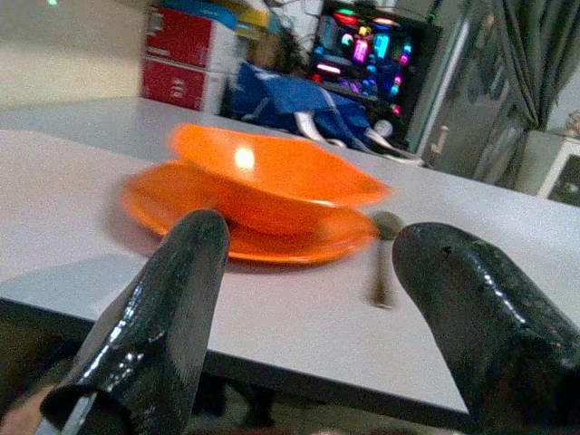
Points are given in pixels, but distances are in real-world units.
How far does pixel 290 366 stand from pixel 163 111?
0.70m

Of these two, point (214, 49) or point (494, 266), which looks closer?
point (494, 266)

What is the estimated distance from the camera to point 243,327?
0.21 m

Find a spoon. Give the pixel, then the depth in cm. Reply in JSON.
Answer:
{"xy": [381, 286], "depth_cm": 28.7}

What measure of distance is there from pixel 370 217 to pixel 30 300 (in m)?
0.32

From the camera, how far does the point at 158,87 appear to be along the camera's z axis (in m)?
0.86

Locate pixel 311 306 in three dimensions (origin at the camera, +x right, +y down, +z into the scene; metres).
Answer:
(0.014, 0.060, 0.240)

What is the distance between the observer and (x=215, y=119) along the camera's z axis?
32.41 inches

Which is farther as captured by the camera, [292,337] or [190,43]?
[190,43]

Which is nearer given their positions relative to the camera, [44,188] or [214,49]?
[44,188]

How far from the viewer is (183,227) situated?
8.4 cm

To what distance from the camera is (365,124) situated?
103.0cm

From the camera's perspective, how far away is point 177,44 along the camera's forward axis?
832 millimetres

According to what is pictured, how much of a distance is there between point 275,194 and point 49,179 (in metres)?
0.22

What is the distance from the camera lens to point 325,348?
208 mm

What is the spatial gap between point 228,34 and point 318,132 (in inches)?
13.03

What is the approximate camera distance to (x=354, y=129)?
40.21 inches

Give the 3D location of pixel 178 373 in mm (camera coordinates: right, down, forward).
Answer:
(-19, 28, 64)
